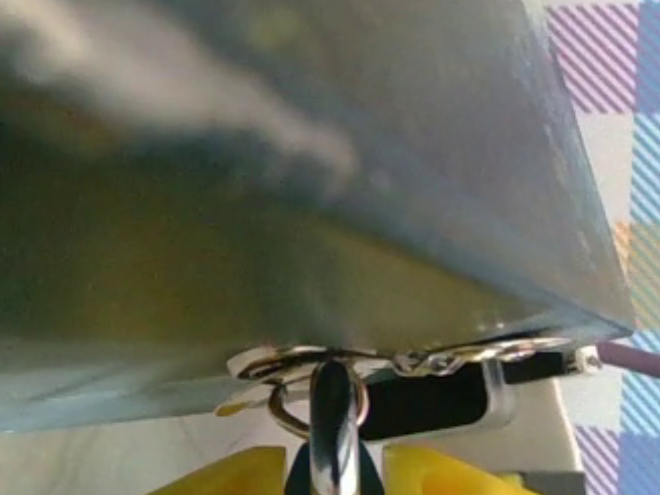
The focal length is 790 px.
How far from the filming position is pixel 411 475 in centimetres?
8.4

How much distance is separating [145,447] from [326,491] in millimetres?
134

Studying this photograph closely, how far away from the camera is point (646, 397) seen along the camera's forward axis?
0.656 metres

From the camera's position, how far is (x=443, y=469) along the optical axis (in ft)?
0.276

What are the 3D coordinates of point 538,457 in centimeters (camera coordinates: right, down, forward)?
(5.4, 5.4, 20.9)

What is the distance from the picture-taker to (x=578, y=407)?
2.230 ft

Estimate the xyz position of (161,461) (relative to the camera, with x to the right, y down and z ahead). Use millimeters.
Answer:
(-43, 55, 207)

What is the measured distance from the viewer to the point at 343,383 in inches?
3.08

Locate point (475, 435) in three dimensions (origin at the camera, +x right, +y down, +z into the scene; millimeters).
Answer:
(38, 49, 211)

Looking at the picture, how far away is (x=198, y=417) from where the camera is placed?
0.220 meters

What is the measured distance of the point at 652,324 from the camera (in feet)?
2.122

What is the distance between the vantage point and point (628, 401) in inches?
26.07

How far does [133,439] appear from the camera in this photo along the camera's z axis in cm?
19.5
